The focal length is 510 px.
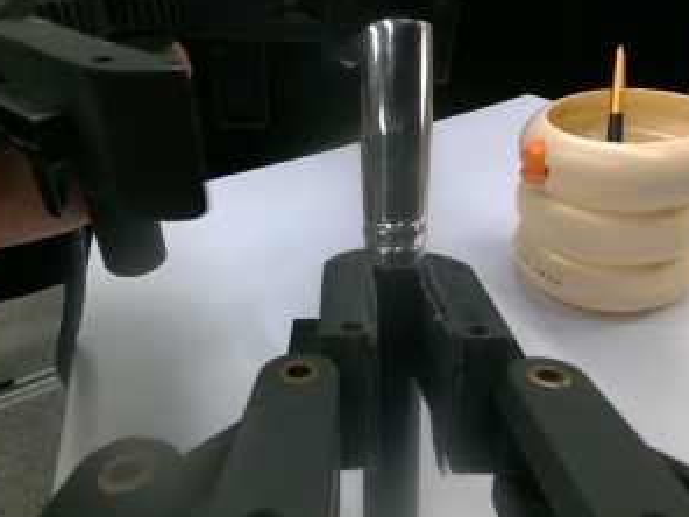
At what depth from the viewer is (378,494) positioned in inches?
3.64

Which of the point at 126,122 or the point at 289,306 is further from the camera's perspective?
the point at 289,306

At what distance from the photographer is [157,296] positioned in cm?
36.2

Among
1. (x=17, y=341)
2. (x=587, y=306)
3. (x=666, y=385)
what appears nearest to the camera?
(x=666, y=385)

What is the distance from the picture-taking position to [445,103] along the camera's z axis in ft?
2.981

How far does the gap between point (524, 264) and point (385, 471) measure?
233 mm

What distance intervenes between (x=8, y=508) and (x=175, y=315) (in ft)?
3.460

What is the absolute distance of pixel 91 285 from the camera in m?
0.390

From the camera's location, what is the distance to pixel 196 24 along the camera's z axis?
0.499 feet

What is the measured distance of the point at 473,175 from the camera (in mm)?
446

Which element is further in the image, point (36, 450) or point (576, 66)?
point (36, 450)

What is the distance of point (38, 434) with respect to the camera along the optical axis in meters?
1.228

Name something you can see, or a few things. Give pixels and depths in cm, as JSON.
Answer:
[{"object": "thin stick", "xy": [620, 91], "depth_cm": 28.3}, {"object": "silver ferrule", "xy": [394, 136], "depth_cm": 8.2}]

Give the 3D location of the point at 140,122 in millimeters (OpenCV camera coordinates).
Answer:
(-31, -21, 78)

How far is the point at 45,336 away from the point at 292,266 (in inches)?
59.42

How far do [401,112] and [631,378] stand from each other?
0.222 meters

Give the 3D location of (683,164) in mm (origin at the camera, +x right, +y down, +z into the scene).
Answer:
(152, -42, 224)

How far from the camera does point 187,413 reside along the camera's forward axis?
0.875ft
